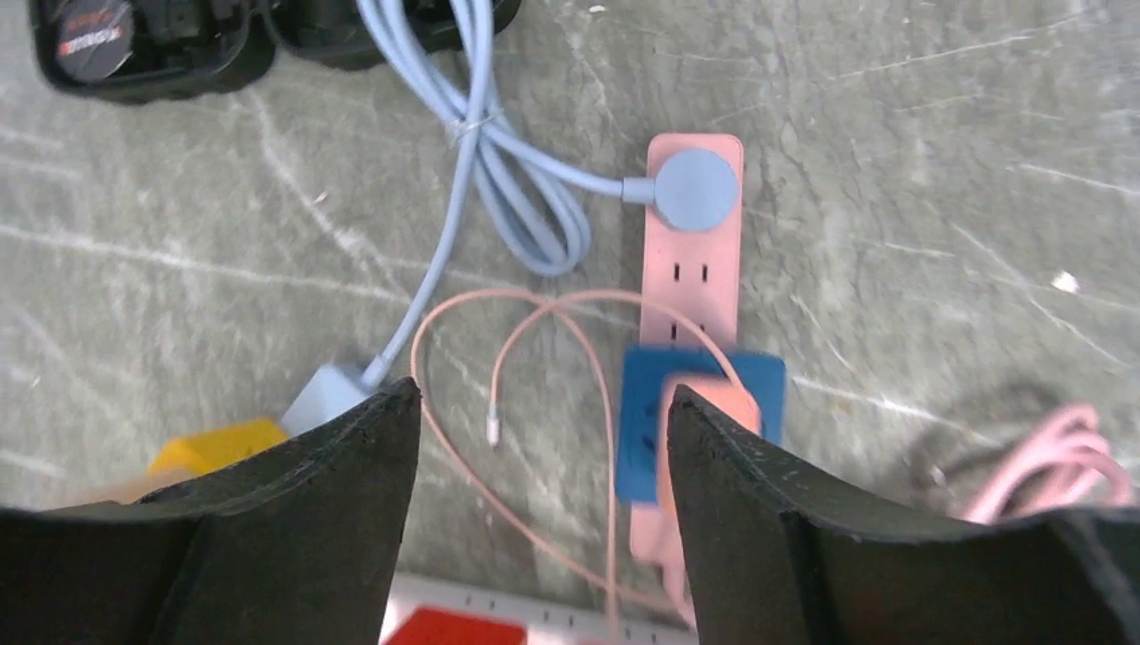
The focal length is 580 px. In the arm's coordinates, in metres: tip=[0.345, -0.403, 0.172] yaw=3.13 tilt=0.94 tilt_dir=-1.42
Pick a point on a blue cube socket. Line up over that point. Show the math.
Blue cube socket: pixel (655, 363)
Where the gripper would land: (621, 371)
Error right in the image: about 0.021 m
Error up in the image: about 0.006 m
Image right, in the arm's axes = (cos(yaw), sin(yaw)) = (cos(3.13), sin(3.13)) = (-1.000, 0.012)
Image up, in the arm's axes = (-sin(yaw), cos(yaw)) = (-0.012, -1.000)
Move = error right * image right + error up * image up = 0.021 * (-1.000, 0.012) + 0.006 * (-0.012, -1.000) = (-0.021, -0.006) m
New position = tip + move = (0.345, -0.403) + (-0.021, -0.006) = (0.324, -0.409) m
Length of the move = sqrt((-0.021)^2 + (-0.006)^2) = 0.022 m
Lined up before moving (within 0.02 m)? 0.022 >= 0.02, so no
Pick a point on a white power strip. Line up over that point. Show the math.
White power strip: pixel (421, 590)
Where the gripper would land: (621, 371)
Error right in the image: about -0.112 m
Error up in the image: about -0.124 m
Image right, in the arm's axes = (cos(yaw), sin(yaw)) = (cos(3.13), sin(3.13)) = (-1.000, 0.012)
Image up, in the arm's axes = (-sin(yaw), cos(yaw)) = (-0.012, -1.000)
Move = error right * image right + error up * image up = -0.112 * (-1.000, 0.012) + (-0.124) * (-0.012, -1.000) = (0.113, 0.123) m
New position = tip + move = (0.345, -0.403) + (0.113, 0.123) = (0.458, -0.280) m
Length of the move = sqrt(0.113^2 + 0.123^2) = 0.167 m
Lined up before moving (within 0.02 m)? 0.167 >= 0.02, so no
